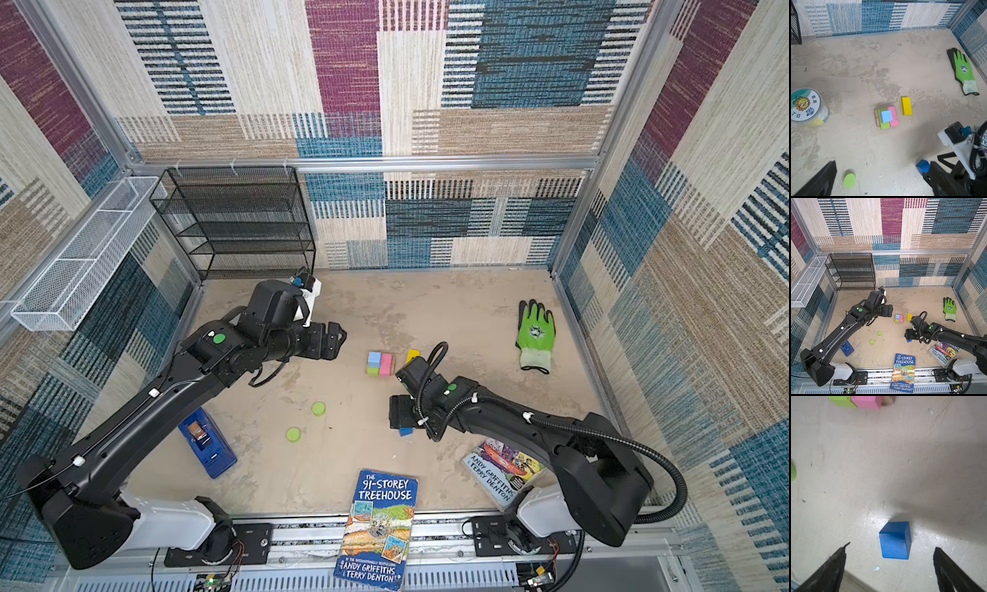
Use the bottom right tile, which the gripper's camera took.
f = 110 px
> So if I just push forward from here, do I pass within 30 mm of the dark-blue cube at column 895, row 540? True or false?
true
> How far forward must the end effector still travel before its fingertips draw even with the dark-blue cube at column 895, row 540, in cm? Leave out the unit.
2.3
